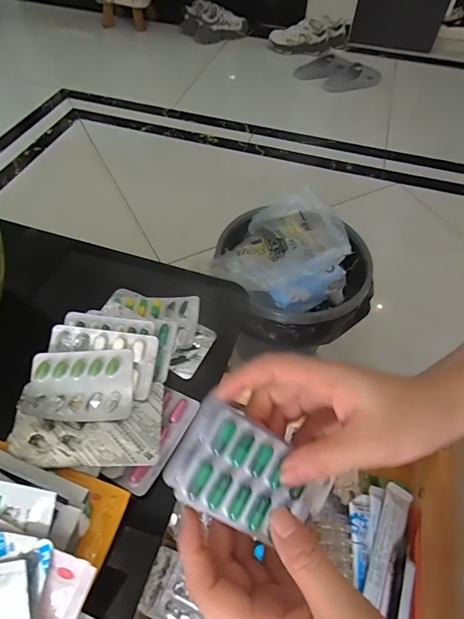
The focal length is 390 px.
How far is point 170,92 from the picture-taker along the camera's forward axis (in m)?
1.460

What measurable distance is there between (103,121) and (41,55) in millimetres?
800

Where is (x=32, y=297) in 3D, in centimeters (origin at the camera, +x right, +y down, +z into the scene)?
(-37.3, -2.3, 72.2)

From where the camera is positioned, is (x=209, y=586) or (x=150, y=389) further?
(x=150, y=389)

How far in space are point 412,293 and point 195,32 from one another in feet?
4.478

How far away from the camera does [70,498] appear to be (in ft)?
0.837

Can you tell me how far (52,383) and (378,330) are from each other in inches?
35.53

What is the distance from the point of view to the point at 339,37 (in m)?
1.591

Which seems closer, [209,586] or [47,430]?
[209,586]

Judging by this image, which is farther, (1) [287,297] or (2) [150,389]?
(1) [287,297]

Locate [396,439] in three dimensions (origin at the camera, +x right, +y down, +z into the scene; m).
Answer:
(0.092, 0.073, 0.217)

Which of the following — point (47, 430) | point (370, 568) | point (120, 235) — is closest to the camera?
point (47, 430)

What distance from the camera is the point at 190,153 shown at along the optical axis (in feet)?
4.177

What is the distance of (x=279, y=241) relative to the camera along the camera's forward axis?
1.974 ft

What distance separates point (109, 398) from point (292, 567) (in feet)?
0.568

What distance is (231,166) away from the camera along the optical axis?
127.4 cm

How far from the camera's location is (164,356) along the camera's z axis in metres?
0.332

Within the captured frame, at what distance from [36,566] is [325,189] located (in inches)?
48.15

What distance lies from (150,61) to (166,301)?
151.3cm

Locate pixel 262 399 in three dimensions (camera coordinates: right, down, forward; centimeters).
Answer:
(2.1, 6.0, 25.8)

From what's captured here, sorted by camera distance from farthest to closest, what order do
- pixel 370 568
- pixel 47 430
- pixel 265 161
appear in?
pixel 265 161 → pixel 370 568 → pixel 47 430

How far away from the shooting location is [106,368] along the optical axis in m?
0.307

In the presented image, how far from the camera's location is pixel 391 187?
116.1 cm
